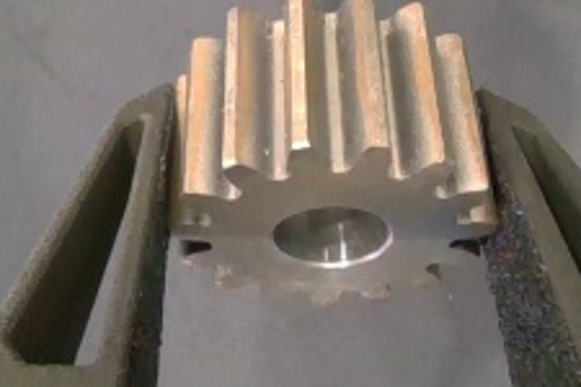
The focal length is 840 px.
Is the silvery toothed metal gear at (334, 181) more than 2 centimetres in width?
Yes
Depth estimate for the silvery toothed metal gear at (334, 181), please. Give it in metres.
0.104 metres
